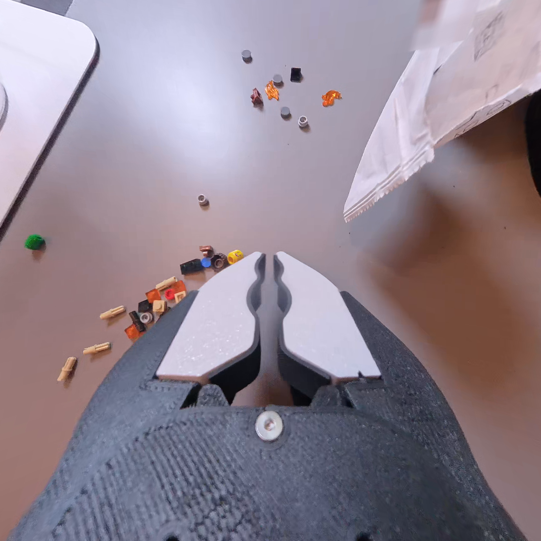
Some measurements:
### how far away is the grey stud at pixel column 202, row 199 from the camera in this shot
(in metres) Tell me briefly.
Roughly 0.179 m from the viewpoint.

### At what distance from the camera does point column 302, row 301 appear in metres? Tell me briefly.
0.090 m from the camera.

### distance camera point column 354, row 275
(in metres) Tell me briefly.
Around 0.168 m.

